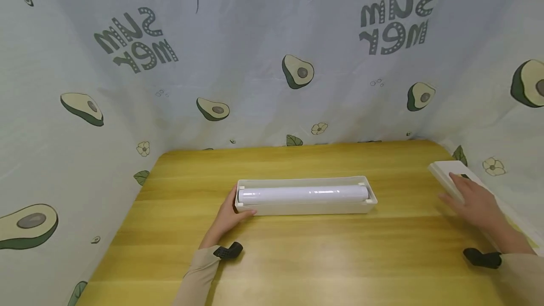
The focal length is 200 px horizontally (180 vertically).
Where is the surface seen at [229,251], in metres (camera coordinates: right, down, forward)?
(-0.075, 0.239, 0.434)

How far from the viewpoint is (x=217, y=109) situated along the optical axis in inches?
23.72

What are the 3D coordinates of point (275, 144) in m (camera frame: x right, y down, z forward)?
(0.043, -0.035, 0.718)

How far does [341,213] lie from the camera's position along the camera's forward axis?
49.7 cm

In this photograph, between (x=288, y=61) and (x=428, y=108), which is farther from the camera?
(x=428, y=108)

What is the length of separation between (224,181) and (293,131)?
0.296 metres

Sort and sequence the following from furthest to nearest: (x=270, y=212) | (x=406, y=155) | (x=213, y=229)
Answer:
(x=406, y=155), (x=270, y=212), (x=213, y=229)

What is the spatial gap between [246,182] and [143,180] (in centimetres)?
35.2

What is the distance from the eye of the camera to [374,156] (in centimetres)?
63.6

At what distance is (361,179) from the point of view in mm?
516

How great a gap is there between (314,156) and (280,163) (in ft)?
0.378

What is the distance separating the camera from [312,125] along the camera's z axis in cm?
65.6

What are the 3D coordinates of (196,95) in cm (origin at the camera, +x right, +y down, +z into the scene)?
(-19.7, -18.8, 58.3)

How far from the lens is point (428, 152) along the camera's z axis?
0.647 m

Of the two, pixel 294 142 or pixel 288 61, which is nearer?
pixel 288 61

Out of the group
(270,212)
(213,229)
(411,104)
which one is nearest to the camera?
(213,229)

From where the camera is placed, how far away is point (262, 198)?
0.505m

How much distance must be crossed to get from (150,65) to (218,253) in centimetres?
54.1

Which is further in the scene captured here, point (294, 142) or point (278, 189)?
point (294, 142)

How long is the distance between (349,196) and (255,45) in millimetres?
472

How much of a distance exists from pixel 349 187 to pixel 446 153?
0.404 m

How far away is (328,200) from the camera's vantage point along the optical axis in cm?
49.5

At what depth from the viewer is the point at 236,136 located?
702 mm
